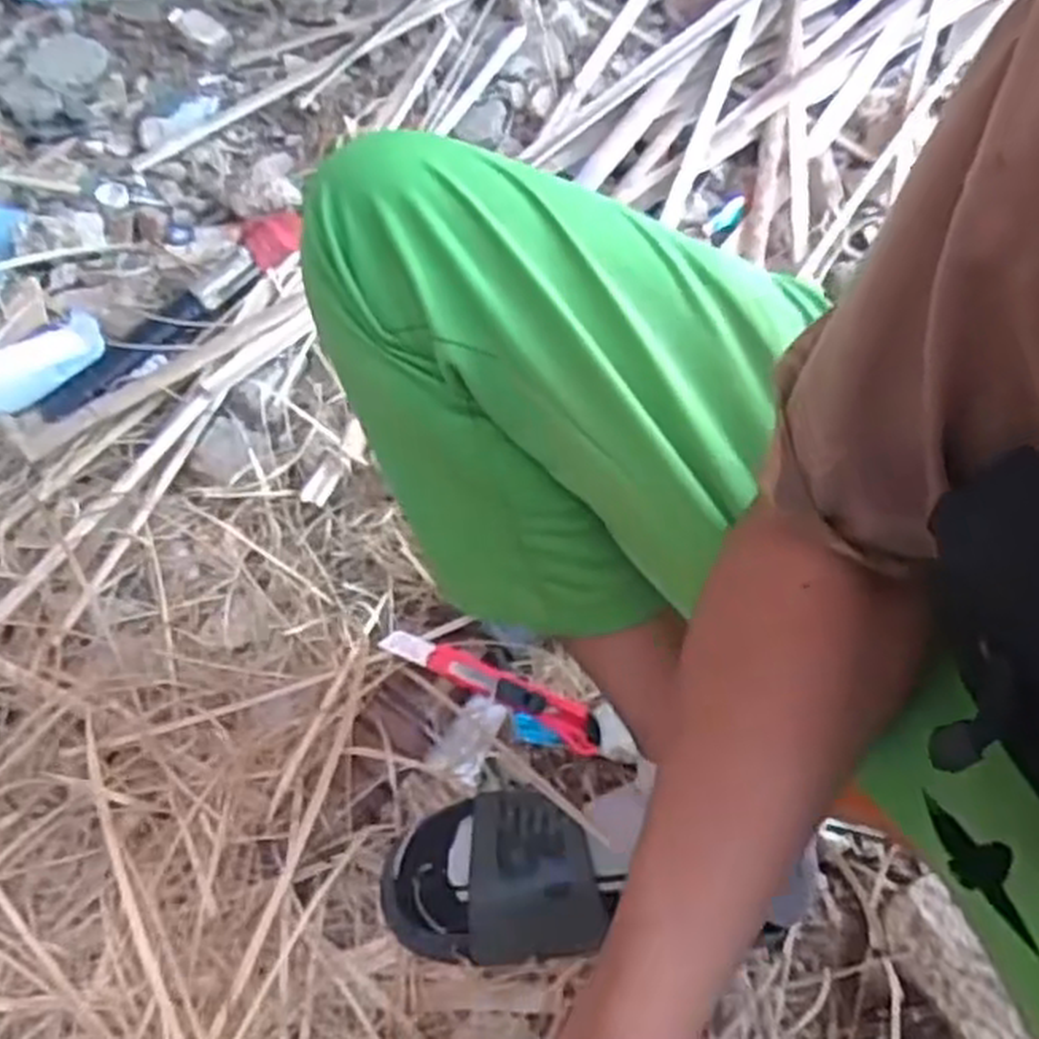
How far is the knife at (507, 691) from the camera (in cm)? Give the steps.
Edges: (379, 644), (601, 744)
True size across the view ≈ 18.5 cm
Size in pixels = √((601 - 379)² + (744 - 644)²) = 243 px
Focal length ≈ 920 px
Depth = focal length · true size / size in pixels = 920 · 18.5 / 243 = 70.0 cm
